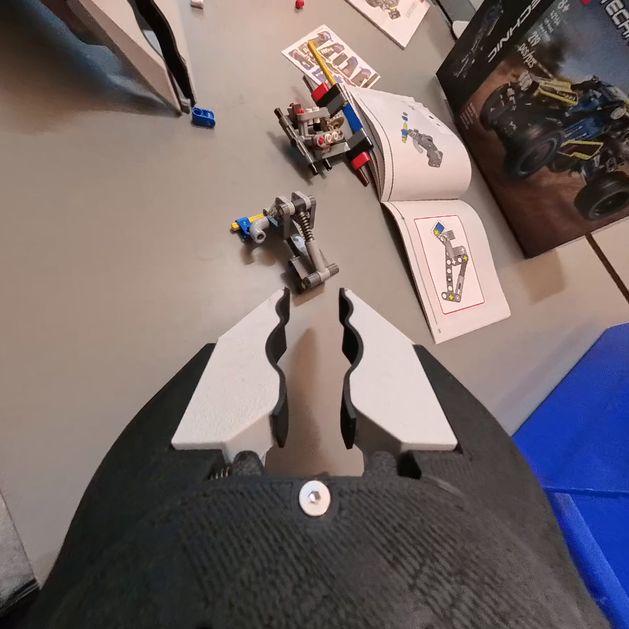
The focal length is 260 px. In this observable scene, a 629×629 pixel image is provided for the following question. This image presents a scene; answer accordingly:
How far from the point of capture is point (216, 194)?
18.4cm

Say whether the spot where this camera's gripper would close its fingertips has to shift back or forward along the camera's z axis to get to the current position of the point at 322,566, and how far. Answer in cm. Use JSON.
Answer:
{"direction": "back", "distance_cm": 11.1}

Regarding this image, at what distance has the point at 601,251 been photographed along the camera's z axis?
36.0 centimetres

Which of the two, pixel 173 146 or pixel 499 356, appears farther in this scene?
pixel 499 356

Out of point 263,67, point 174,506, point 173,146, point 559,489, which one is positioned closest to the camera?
point 174,506

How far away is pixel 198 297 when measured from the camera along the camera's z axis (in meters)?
0.162

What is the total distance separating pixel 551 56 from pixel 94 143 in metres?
0.373

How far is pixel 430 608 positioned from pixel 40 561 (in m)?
0.162

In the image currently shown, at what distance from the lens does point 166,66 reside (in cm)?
16.9

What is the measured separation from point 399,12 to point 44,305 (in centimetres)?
50.1

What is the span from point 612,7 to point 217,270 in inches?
13.91

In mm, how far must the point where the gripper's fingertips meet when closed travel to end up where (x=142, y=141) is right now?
155

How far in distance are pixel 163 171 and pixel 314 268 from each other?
0.394 ft

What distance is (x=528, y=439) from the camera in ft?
0.657

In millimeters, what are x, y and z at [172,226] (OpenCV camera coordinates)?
(-90, -56, 168)

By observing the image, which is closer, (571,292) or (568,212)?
(568,212)

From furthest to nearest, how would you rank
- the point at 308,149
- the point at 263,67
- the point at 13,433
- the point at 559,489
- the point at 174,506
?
1. the point at 263,67
2. the point at 308,149
3. the point at 559,489
4. the point at 13,433
5. the point at 174,506

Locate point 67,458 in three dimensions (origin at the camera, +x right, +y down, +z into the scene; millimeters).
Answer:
(-114, 66, 122)

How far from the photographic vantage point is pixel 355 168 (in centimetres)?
23.3

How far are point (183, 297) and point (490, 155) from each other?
0.349 meters

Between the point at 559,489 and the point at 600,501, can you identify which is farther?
the point at 600,501

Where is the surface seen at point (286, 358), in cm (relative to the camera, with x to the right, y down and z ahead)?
(-1.8, 2.9, 17.0)

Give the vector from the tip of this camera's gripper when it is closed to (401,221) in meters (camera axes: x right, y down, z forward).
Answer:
(0.075, -0.066, 0.074)

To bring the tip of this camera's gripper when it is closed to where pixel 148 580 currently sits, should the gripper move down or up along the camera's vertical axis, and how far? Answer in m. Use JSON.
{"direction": "down", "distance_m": 0.055}

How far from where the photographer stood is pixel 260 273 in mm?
180

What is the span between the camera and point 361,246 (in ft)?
0.715

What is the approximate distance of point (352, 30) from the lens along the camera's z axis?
29.8 centimetres
